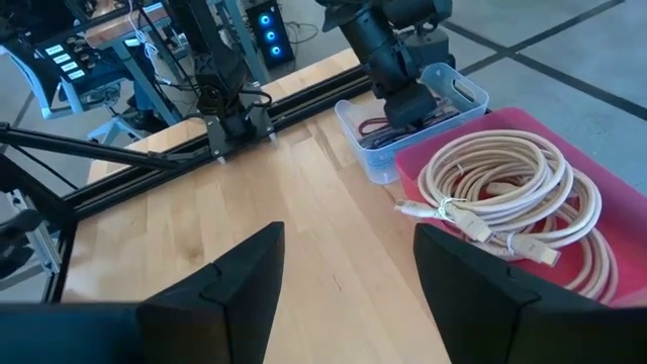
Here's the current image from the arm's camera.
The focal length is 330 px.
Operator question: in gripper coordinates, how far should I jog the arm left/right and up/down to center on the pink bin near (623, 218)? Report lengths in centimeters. right 30.7 cm and down 10.2 cm
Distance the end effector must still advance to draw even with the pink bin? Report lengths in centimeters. 21.3 cm
